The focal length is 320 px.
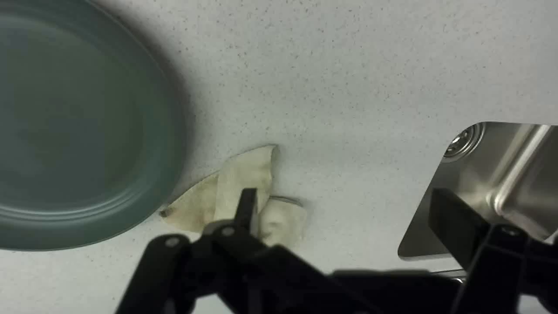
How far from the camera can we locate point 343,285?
8.1cm

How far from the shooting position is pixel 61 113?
28.1 cm

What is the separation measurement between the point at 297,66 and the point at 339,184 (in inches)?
6.68

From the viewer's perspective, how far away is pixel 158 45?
27.5 centimetres

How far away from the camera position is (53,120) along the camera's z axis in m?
0.28

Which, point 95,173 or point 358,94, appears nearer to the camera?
point 95,173

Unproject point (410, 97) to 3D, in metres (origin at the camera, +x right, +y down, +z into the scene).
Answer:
(0.150, -0.071, 0.370)

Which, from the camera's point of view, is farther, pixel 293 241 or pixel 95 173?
pixel 293 241

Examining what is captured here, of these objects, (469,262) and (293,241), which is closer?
(469,262)

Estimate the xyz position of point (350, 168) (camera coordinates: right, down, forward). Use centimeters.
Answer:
(8.9, 1.4, 40.5)

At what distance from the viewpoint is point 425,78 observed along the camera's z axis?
36.2 centimetres

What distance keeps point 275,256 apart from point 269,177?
0.895ft

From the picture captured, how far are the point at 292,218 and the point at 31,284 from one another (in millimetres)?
321

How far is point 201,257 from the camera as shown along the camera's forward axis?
0.11 m

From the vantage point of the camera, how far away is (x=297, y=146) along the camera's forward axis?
14.42 inches

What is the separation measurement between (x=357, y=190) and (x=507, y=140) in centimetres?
22.9

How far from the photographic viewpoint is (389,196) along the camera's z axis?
1.479 feet
